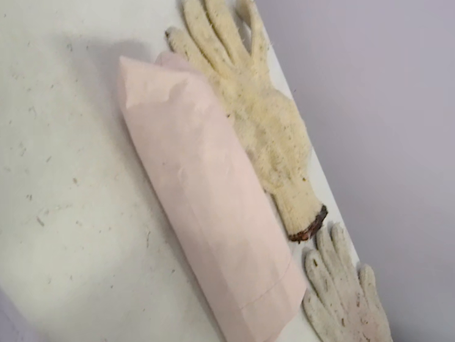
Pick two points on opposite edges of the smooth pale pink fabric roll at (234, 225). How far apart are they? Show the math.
True size ~ 6.2 cm
Opposite edges: (183, 250), (272, 208)
Apparent size = sqrt((272 - 183)**2 + (250 - 208)**2) = 98 px
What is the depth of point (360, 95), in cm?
46.3
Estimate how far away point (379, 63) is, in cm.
44.1
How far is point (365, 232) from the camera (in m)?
0.530
